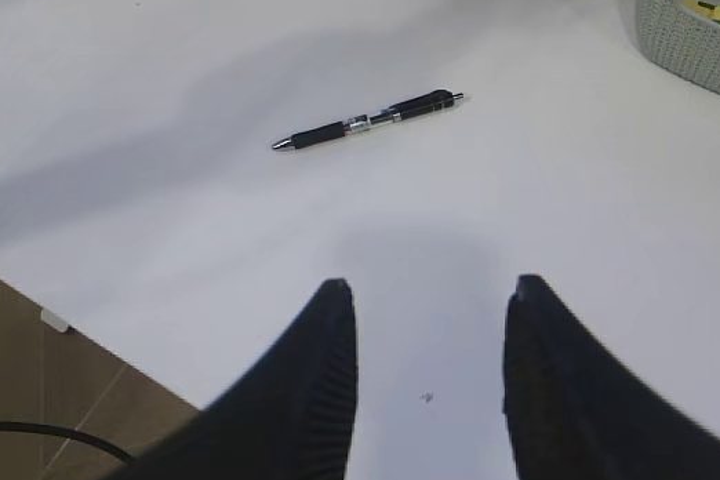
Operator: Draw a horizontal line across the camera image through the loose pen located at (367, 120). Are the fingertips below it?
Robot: Yes
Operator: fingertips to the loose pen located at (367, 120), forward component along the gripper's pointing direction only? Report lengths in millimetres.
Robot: Approximately 370 millimetres
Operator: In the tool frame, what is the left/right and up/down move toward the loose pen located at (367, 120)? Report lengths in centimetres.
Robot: Left by 3.7 centimetres, down by 11.2 centimetres
